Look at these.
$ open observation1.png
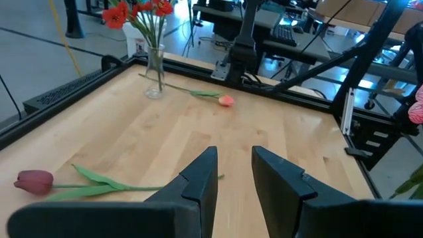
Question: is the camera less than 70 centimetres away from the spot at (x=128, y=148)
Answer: yep

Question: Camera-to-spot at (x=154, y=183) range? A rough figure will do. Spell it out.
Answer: thirty-nine centimetres

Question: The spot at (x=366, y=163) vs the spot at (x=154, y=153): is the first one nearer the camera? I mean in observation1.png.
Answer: nope

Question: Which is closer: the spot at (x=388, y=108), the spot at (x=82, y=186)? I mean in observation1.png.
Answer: the spot at (x=82, y=186)

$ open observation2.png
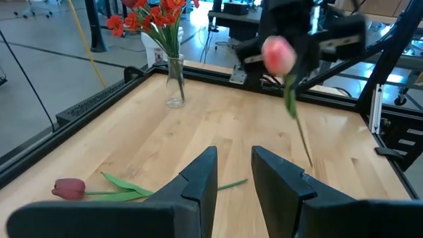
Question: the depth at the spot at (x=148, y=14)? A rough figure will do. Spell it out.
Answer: forty-five centimetres

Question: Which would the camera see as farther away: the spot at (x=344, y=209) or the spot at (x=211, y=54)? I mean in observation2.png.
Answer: the spot at (x=211, y=54)

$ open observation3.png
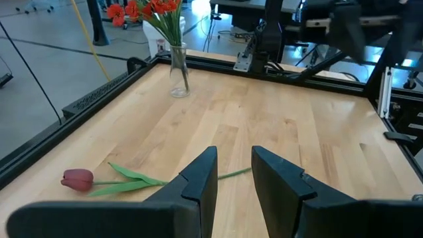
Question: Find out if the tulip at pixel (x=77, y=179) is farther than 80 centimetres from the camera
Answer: nope

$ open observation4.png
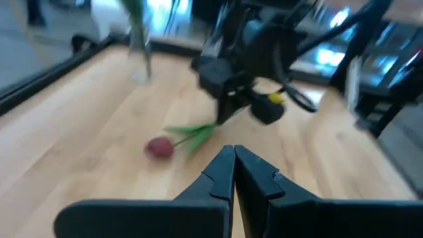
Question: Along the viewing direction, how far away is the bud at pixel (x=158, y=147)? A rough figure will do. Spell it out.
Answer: thirty-five centimetres

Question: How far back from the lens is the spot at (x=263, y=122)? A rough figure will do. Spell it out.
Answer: thirty-three centimetres

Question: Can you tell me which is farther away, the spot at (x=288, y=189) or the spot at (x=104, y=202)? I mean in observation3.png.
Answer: the spot at (x=288, y=189)

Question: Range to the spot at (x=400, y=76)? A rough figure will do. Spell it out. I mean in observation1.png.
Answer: two hundred nineteen centimetres

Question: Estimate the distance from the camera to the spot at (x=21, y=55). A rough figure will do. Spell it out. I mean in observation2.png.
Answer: three hundred twelve centimetres

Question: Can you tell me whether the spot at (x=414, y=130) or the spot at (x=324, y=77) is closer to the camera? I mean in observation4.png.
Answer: the spot at (x=324, y=77)

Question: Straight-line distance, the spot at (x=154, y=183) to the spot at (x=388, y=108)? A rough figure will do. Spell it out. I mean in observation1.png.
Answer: three hundred fifty centimetres

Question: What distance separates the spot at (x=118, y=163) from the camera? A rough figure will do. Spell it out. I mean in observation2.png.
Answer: forty-three centimetres

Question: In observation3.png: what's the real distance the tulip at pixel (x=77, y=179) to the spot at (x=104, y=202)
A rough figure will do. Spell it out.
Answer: thirty-nine centimetres

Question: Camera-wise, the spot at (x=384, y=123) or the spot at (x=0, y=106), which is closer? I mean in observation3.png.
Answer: the spot at (x=384, y=123)

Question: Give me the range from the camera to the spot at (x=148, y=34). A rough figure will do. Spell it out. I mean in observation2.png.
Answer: forty-nine centimetres

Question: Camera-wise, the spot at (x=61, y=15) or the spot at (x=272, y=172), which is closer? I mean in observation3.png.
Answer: the spot at (x=272, y=172)

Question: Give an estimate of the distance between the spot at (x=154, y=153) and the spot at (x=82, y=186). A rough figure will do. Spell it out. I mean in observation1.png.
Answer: fourteen centimetres

